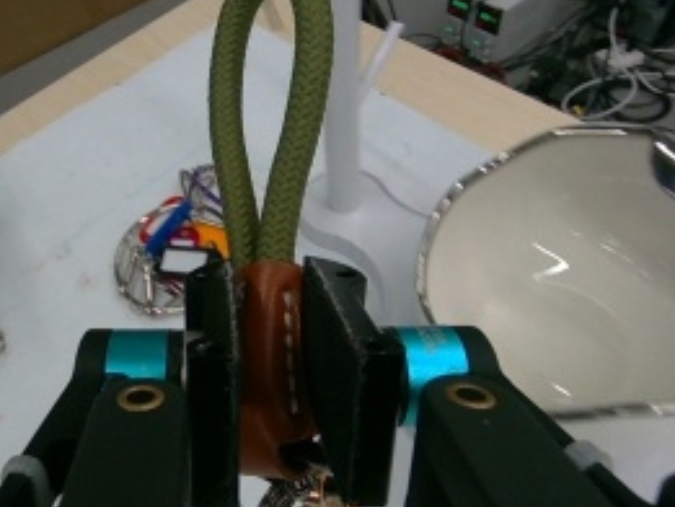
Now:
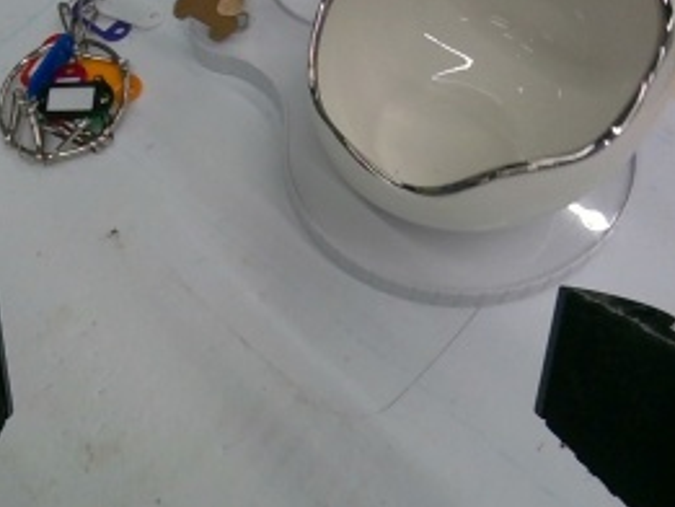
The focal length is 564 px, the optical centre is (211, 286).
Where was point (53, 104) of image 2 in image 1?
[167, 265]
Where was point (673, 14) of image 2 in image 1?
out of view
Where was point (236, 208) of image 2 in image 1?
hidden
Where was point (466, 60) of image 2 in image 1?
[575, 269]
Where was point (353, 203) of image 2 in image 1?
hidden
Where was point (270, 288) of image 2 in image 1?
hidden
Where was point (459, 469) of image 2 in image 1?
out of view
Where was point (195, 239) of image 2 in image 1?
hidden
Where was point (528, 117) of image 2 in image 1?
[643, 334]
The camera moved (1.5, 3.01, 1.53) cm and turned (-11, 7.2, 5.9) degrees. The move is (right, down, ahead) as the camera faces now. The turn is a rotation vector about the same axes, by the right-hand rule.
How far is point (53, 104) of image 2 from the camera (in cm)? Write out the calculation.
Same point in image 1: (167, 265)
Lens distortion: small
Without the rotation = (167, 265) rotated by (11, -7.2, -5.9) degrees = (85, 162)
Parallax in y = 162 - 104 = 58 px
Pixels from centre = 162 - 286 = -124 px
Depth = (focal length * move down - pixels from centre * move ahead) / parallax = (564 * 3.01 - (-124) * 1.53) / 58 = (1697.64 - (-189.72)) / 58 = 1887.36 / 58 = 32.5 cm
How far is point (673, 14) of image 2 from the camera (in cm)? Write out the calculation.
Same point in image 1: out of view, so can't triangulate
Depth ~ 18.2 cm
